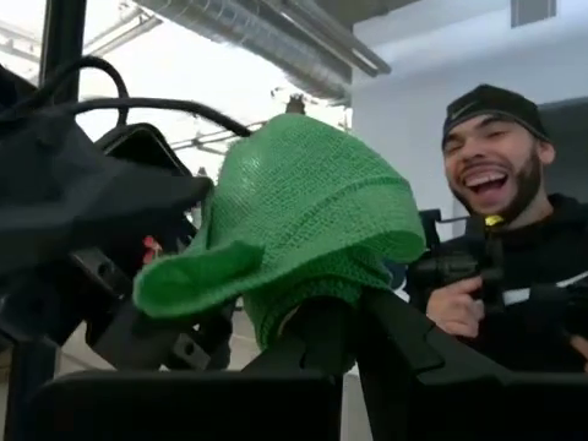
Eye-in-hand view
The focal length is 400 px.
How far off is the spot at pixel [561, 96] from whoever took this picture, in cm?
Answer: 278.2 cm
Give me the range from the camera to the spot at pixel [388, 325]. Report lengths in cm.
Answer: 7.3 cm
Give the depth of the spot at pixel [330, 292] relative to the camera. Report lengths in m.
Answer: 0.089 m
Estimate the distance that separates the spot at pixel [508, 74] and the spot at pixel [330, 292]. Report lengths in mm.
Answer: 3533 mm
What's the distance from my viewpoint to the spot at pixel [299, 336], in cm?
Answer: 7.0 cm
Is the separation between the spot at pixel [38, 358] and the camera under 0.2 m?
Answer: Nope
